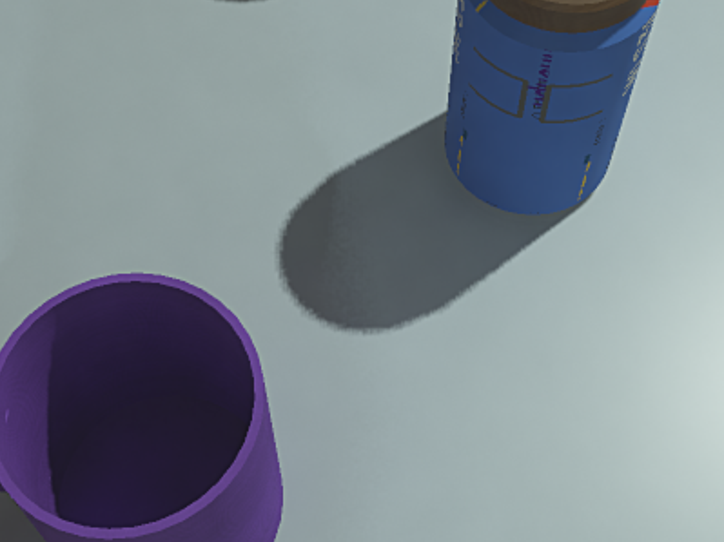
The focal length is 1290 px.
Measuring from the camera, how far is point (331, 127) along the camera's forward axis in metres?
0.570

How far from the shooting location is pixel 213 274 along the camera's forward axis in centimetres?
53.7

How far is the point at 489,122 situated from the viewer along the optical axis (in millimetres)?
494

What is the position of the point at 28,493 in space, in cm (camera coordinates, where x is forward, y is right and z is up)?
(42.9, -11.0, -7.3)

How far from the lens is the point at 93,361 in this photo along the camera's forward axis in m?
0.461

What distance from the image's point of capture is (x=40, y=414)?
451mm

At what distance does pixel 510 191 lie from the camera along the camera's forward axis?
0.528 meters

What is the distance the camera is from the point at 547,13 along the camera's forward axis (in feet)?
1.407

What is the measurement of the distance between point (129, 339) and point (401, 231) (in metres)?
0.138

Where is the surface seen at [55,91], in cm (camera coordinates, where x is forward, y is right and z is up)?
(57.9, -13.9, 8.1)

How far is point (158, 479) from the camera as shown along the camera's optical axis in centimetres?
49.3

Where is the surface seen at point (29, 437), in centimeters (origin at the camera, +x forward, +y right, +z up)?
(44.5, -11.4, -5.7)

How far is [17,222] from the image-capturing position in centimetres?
54.8
